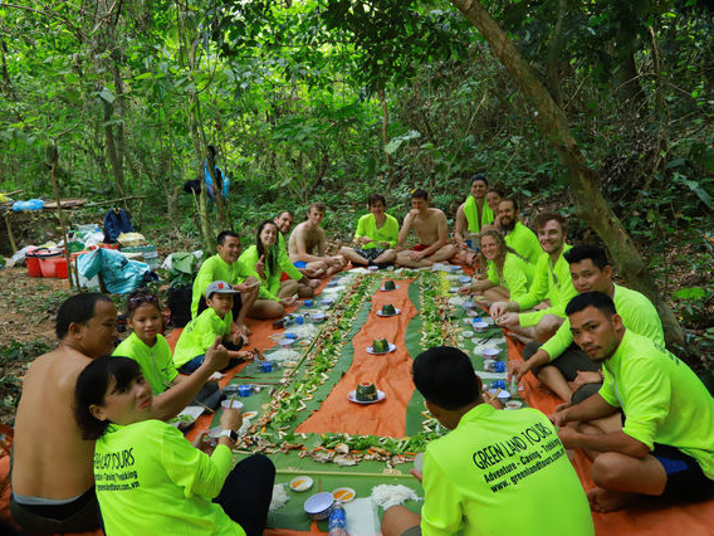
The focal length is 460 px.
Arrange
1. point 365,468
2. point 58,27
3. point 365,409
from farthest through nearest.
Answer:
point 58,27, point 365,409, point 365,468

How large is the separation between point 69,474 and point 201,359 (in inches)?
71.4

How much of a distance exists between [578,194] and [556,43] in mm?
1297

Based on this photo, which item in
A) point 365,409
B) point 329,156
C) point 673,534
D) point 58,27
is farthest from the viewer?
point 329,156

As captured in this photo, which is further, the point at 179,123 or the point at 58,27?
the point at 179,123

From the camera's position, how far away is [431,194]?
11.1 metres

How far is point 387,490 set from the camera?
253 centimetres

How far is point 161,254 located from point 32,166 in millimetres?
6454

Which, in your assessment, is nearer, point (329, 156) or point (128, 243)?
point (128, 243)

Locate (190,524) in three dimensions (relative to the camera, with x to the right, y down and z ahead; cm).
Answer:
(-66, 101, 183)

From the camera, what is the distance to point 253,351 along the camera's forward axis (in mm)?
4638

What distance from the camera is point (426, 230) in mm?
7480

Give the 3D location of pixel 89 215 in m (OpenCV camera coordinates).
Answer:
(-7.87, -1.54, 13.72)

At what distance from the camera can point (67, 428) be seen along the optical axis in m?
2.17

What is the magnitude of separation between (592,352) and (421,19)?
3656 mm

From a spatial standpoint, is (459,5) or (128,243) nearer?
(459,5)

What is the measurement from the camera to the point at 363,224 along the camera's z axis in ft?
25.6

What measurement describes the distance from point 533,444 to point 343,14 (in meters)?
3.94

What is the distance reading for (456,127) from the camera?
34.2 ft

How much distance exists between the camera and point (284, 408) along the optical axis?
3.47 m

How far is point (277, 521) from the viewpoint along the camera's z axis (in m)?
2.42

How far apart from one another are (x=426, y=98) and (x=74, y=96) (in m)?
7.63

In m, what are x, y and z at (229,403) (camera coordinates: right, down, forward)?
(-1.01, 1.07, 3.65)
